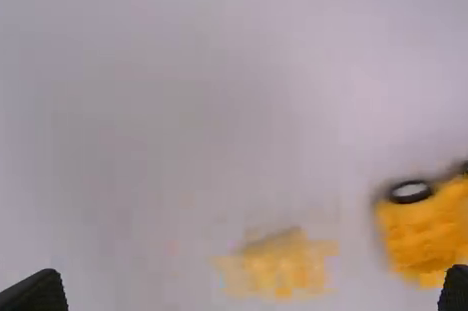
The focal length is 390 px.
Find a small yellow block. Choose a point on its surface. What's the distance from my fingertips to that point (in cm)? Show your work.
Where the fingertips would meet: pixel (254, 289), depth ≈ 9.5 cm
Small yellow block: pixel (283, 267), depth ≈ 23.8 cm
Ahead = object depth - fingertip depth = 23.8 - 9.5 = 14.3 cm
Right of the fingertips ≈ 1.8 cm
Down from the fingertips ≈ 3.9 cm
Distance = sqrt(ahead^2 + right^2 + down^2) = sqrt(14.3^2 + 1.8^2 + 3.9^2) = 14.9 cm
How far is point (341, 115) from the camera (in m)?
0.24
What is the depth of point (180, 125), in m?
0.24
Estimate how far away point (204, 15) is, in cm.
22.8
